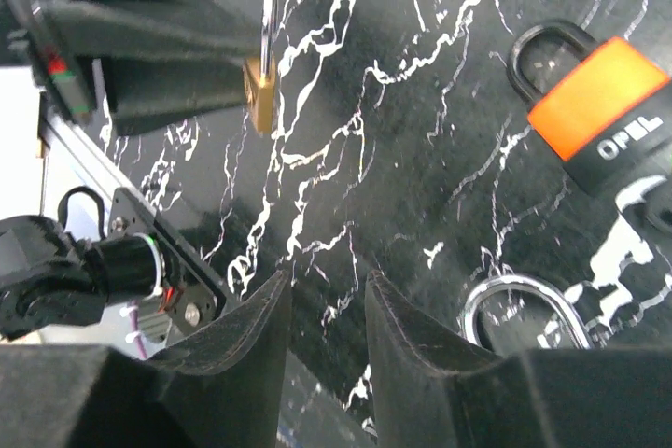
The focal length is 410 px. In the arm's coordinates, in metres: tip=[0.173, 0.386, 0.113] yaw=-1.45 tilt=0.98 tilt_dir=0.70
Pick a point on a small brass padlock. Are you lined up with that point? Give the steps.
Small brass padlock: pixel (258, 83)
Going straight down, the gripper lands at: (427, 244)
Error right in the image ≈ -0.039 m
Error up in the image ≈ 0.077 m
Image right, in the arm's axes = (cos(yaw), sin(yaw)) = (cos(-1.45), sin(-1.45)) = (0.121, -0.993)
Image up, in the arm's axes = (-sin(yaw), cos(yaw)) = (0.993, 0.121)
Move = error right × image right + error up × image up = -0.039 × (0.121, -0.993) + 0.077 × (0.993, 0.121) = (0.072, 0.048) m
New position = tip + move = (0.173, 0.386) + (0.072, 0.048) = (0.245, 0.434) m
Distance to move = √(0.072² + 0.048²) = 0.087 m
Lined up (within 0.02 m)? 0.087 ≥ 0.02, so no
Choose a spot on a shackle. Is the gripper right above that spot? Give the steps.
Shackle: pixel (563, 30)
Going straight down, the gripper lands at: (427, 244)
Error right in the image ≈ 0.064 m
Error up in the image ≈ 0.097 m
Image right, in the arm's axes = (cos(yaw), sin(yaw)) = (cos(-1.45), sin(-1.45)) = (0.121, -0.993)
Image up, in the arm's axes = (-sin(yaw), cos(yaw)) = (0.993, 0.121)
Move = error right × image right + error up × image up = 0.064 × (0.121, -0.993) + 0.097 × (0.993, 0.121) = (0.104, -0.052) m
New position = tip + move = (0.173, 0.386) + (0.104, -0.052) = (0.277, 0.334) m
Distance to move = √(0.104² + (-0.052)²) = 0.116 m
Lined up (within 0.02 m)? 0.116 ≥ 0.02, so no
